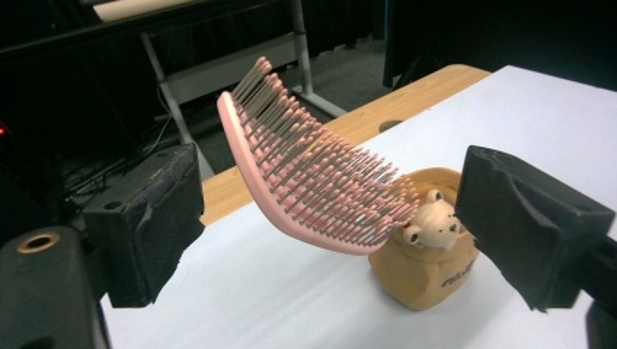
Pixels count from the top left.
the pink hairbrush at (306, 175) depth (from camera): 12.7 cm.
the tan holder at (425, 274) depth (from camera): 21.0 cm.
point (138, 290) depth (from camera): 7.0 cm.
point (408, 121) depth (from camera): 44.1 cm.
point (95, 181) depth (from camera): 153.6 cm.
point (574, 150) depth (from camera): 35.5 cm.
